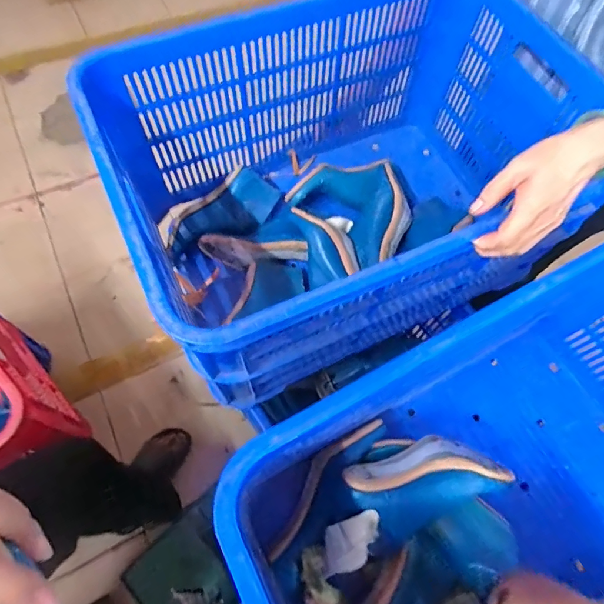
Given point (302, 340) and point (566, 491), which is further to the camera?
point (566, 491)

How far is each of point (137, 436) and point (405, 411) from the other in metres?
0.897

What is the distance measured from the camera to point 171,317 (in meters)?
0.372

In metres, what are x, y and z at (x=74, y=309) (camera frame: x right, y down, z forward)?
(-0.817, 0.023, 1.540)

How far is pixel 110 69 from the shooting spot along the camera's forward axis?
527mm

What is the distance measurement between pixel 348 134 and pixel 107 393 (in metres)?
1.036

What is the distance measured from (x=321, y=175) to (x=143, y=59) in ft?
1.095

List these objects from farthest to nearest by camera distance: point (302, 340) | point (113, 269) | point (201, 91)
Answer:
point (113, 269)
point (201, 91)
point (302, 340)

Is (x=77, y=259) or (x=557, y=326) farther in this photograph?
(x=77, y=259)

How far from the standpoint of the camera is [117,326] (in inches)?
61.43

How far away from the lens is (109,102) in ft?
1.824

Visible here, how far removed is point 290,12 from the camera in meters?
0.567

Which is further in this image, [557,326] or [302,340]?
[557,326]

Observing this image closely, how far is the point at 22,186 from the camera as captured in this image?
1.669 metres

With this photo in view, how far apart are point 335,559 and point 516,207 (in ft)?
1.399

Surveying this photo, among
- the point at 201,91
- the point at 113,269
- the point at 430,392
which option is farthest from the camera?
the point at 113,269

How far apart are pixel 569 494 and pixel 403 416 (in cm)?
28.0

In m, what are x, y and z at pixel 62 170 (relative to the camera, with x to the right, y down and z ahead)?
(-0.948, -0.521, 1.672)

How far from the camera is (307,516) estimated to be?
1.807 ft

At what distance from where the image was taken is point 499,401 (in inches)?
27.80

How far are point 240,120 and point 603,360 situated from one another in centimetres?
69.1

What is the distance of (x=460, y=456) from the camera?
1.747 feet

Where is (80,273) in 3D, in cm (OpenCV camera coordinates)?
(-80.6, -10.8, 155.2)
